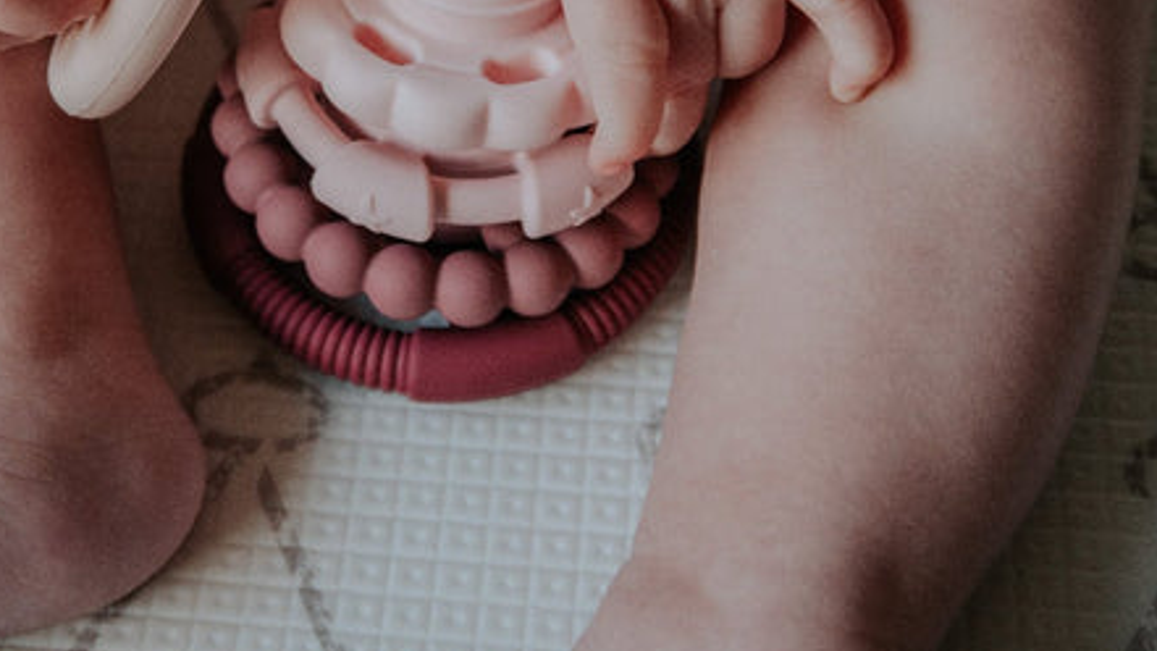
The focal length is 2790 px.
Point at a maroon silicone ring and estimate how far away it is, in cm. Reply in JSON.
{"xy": [421, 347], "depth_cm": 54.7}
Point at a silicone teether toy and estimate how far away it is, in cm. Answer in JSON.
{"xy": [418, 161], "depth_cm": 52.3}
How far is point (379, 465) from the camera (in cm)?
54.8
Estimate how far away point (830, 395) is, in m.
0.487
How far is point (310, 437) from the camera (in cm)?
55.3
